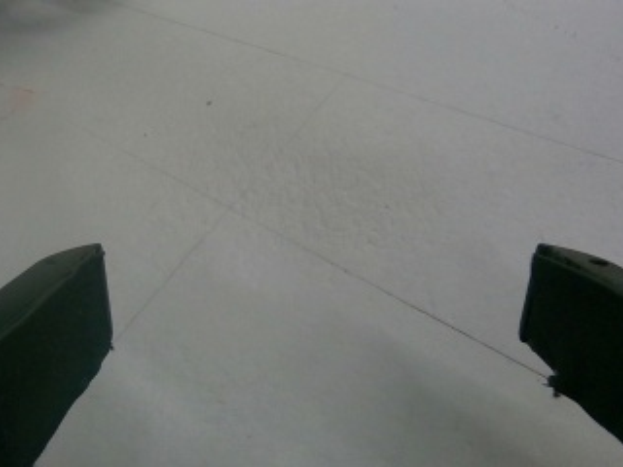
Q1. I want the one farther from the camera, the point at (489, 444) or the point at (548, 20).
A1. the point at (548, 20)

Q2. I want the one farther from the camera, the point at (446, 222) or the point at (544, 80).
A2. the point at (544, 80)

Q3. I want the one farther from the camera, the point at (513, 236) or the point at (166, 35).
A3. the point at (166, 35)

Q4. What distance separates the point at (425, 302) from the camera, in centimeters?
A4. approx. 14.6 cm

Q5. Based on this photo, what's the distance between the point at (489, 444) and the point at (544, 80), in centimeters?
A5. approx. 15.9 cm

